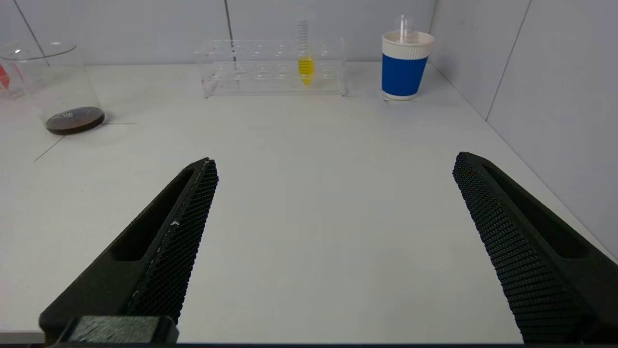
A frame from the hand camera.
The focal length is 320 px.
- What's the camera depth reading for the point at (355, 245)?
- 274 mm
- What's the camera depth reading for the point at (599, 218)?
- 272 mm
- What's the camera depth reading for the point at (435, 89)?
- 539 mm
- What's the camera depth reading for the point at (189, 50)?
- 651 mm
